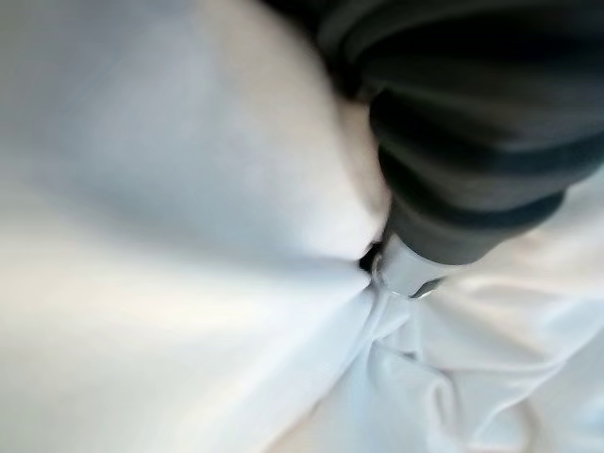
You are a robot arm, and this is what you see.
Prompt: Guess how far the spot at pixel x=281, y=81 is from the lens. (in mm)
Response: about 81 mm

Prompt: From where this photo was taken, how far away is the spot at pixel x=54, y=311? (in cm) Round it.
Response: about 9 cm

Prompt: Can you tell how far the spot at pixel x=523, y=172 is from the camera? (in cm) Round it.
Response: about 7 cm

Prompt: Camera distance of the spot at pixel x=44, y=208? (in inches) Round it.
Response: about 3 in

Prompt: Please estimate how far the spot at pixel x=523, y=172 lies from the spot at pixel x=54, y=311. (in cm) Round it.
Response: about 13 cm

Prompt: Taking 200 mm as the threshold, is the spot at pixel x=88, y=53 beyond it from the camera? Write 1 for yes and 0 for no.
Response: 0

